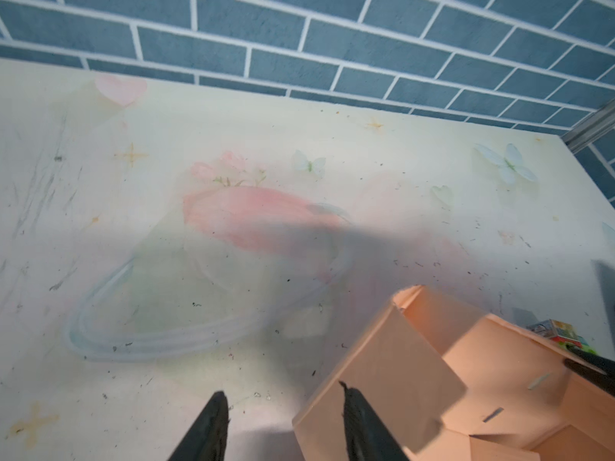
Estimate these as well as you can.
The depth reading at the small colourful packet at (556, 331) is 0.292 m.
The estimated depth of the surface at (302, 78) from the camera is 0.382 m.
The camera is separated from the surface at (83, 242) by 0.205 m.
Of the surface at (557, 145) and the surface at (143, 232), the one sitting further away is the surface at (557, 145).
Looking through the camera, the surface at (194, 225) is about 0.244 m away.
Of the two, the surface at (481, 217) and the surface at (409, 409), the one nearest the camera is the surface at (409, 409).
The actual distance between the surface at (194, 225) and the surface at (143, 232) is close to 0.044 m.
